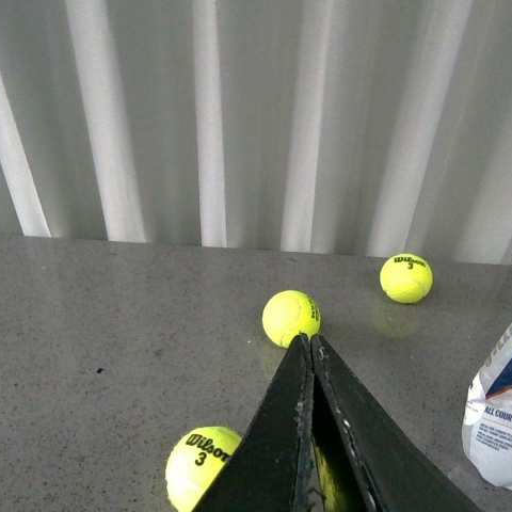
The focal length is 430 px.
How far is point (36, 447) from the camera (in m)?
0.376
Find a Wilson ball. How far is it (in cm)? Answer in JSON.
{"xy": [406, 277], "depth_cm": 56.8}
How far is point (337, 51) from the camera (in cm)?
53.2
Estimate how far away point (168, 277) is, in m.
0.623
